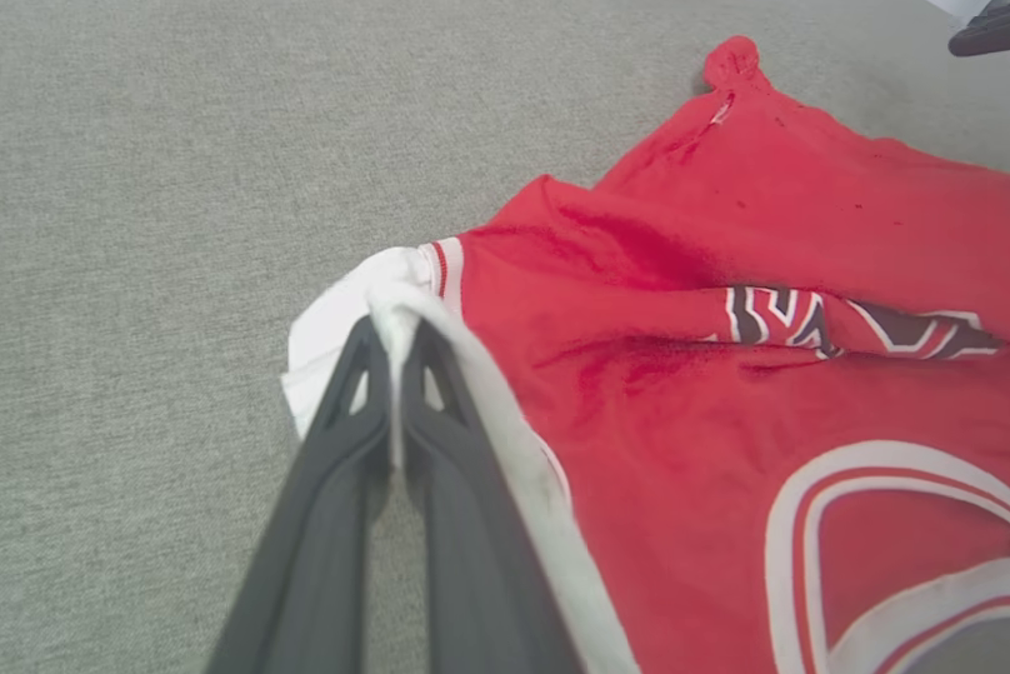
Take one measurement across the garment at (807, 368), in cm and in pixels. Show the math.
True size ~ 22.9 cm
Edge pixels: (661, 128), (965, 625)
Size in pixels = sqrt((965 - 661)**2 + (625 - 128)**2) = 583 px
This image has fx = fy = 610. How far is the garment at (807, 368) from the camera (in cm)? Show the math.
Distance = focal length * true size / size in pixels = 610 * 22.9 / 583 = 24.0 cm
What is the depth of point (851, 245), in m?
0.257
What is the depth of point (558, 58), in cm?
35.2
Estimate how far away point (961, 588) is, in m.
0.203
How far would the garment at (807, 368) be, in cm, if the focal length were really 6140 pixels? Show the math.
Distance = focal length * true size / size in pixels = 6140 * 22.9 / 583 = 241.2 cm
